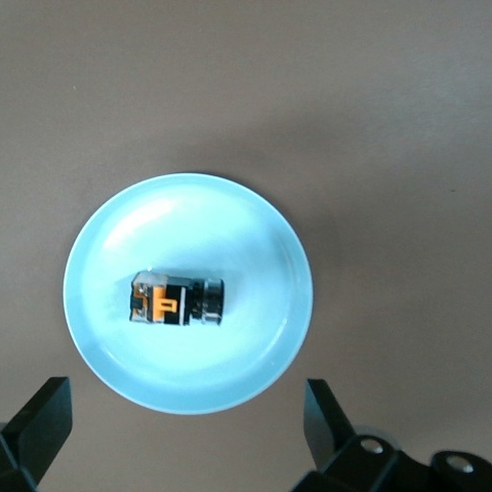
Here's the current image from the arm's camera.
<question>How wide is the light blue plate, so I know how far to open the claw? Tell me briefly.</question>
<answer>Edge to edge, the light blue plate spans 18.4 cm.</answer>
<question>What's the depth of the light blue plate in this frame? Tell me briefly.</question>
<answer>The light blue plate lies at roughly 29.6 cm from the camera.</answer>
